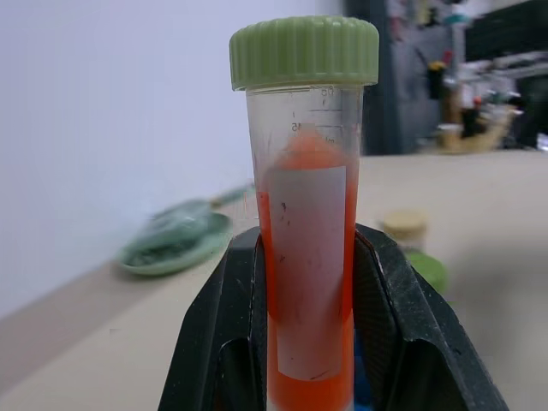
Operator: in camera coordinates (x forward, y left, z up), what is the position of the test tube? use cm.
Robot: [6.8, -0.6, 2.9]
